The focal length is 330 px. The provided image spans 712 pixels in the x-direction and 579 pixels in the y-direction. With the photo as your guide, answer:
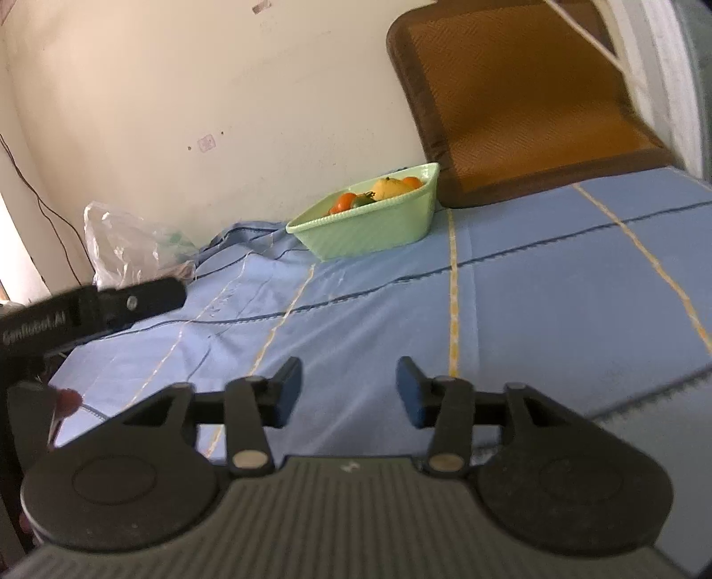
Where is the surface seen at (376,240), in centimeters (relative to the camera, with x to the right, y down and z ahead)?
(2.7, -4.7, 33.5)

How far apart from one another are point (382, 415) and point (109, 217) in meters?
0.541

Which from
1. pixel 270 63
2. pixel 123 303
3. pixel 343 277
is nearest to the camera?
pixel 123 303

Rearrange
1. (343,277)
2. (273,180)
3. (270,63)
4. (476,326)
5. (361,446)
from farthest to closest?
(273,180), (270,63), (343,277), (476,326), (361,446)

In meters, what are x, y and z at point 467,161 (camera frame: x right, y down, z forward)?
(0.171, -0.182, 0.435)

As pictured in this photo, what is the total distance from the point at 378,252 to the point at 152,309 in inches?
9.30

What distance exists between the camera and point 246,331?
303mm

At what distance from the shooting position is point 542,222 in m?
0.261

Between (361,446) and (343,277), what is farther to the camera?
(343,277)

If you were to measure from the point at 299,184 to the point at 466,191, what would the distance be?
0.892 feet

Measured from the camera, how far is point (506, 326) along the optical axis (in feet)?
0.590

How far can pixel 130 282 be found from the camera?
50.6 centimetres

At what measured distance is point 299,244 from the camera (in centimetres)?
47.6

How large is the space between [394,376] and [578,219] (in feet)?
0.699

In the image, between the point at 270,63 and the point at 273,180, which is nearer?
the point at 270,63

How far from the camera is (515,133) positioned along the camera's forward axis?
0.396m

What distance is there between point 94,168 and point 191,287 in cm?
41.6

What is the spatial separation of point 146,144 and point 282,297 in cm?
47.2

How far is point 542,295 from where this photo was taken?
18.6 centimetres

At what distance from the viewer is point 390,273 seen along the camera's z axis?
290 mm

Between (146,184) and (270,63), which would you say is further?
(146,184)

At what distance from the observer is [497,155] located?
41.4cm

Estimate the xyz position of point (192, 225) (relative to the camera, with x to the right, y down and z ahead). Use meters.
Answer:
(-0.312, -0.122, 0.603)
